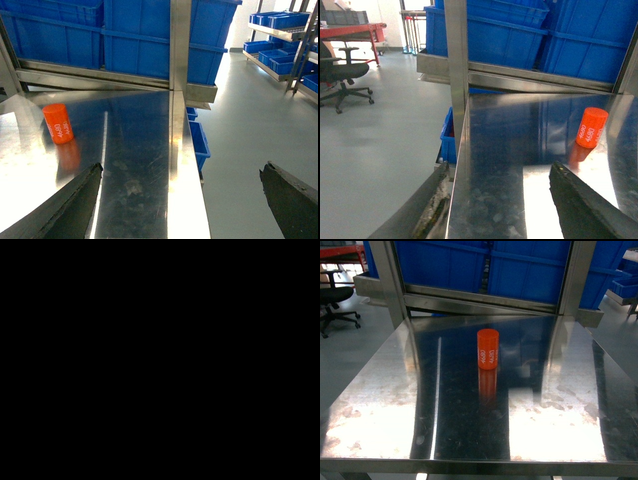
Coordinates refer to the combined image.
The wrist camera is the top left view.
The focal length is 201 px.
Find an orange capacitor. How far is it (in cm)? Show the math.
Position in the image: (57, 124)
Opposite edges: (52, 104), (63, 143)
Size in the image = sqrt((63 - 52)**2 + (143 - 104)**2) = 41 px
Physical size ~ 9.3 cm
Depth = focal length * physical size / size in the image = 201 * 9.3 / 41 = 45.6 cm
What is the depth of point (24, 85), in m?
0.77
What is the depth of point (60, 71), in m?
0.78
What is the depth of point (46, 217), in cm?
6.7
